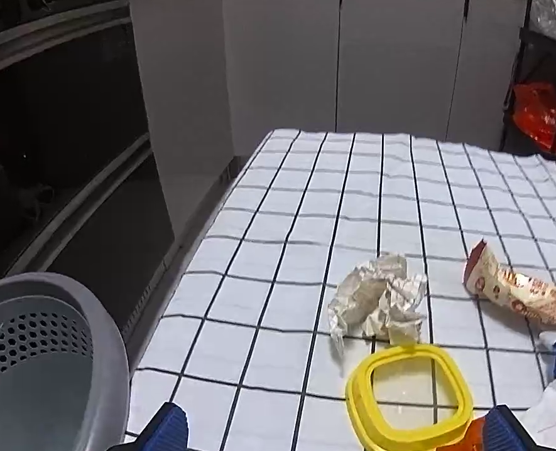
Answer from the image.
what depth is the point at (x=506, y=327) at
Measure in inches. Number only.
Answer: 9.0
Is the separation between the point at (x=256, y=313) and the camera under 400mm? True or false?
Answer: True.
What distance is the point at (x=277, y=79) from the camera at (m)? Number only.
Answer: 1.160
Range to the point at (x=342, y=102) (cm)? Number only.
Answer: 115.6
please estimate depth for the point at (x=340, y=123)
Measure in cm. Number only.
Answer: 119.8
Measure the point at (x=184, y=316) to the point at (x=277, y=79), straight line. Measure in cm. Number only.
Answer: 104.0
